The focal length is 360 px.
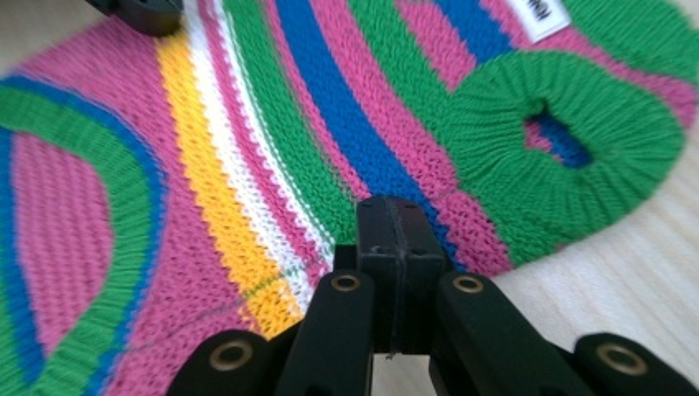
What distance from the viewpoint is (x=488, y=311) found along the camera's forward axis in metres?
0.06

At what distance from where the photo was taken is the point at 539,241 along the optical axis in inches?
4.44

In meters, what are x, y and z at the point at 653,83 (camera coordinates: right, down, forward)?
(0.101, -0.038, 0.117)

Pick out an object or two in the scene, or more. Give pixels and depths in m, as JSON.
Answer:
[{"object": "sweater", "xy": [248, 124], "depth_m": 0.140}, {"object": "green armhole", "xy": [559, 137], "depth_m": 0.119}]

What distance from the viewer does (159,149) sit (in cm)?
14.3

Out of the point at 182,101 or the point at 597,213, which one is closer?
the point at 597,213

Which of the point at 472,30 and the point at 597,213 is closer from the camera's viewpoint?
the point at 597,213

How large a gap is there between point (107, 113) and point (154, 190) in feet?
0.15

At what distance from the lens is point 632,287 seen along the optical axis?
108 millimetres

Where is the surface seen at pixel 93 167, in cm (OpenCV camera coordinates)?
(-10.7, -1.3, 14.8)

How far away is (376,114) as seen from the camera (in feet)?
0.43

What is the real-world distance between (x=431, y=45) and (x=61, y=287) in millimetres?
169

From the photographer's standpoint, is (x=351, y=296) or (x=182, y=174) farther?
(x=182, y=174)

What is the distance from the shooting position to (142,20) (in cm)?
14.7

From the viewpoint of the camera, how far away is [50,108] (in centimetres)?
15.8

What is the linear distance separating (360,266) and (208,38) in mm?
129

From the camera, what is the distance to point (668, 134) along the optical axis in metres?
0.11

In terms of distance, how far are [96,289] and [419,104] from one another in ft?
0.46
